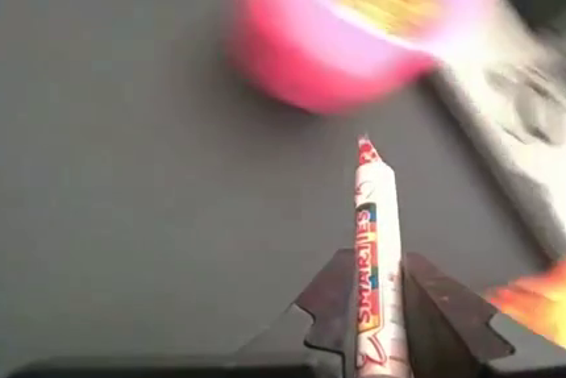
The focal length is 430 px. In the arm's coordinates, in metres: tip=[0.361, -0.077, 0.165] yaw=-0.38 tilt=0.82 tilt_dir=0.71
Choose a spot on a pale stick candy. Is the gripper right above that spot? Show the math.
Pale stick candy: pixel (371, 285)
Where the gripper would land: (234, 314)
Offset right in the image ≈ -0.008 m, ignoring height (the point only appears right of the landing spot because of the viewpoint)
Offset up in the image ≈ -0.006 m, ignoring height (the point only appears above the landing spot because of the viewpoint)
Image right, in the arm's axes = (cos(yaw), sin(yaw)) = (cos(-0.38), sin(-0.38)) = (0.929, -0.371)
Image up, in the arm's axes = (-sin(yaw), cos(yaw)) = (0.371, 0.929)
Move = offset right × image right + offset up × image up = -0.008 × (0.929, -0.371) + (-0.006) × (0.371, 0.929) = (-0.010, -0.003) m
Target = tip + move = (0.361, -0.077) + (-0.010, -0.003) = (0.351, -0.080) m
Distance to move = √((-0.010)² + (-0.003)²) = 0.010 m
Lined up (within 0.02 m)? 0.010 < 0.02, so yes
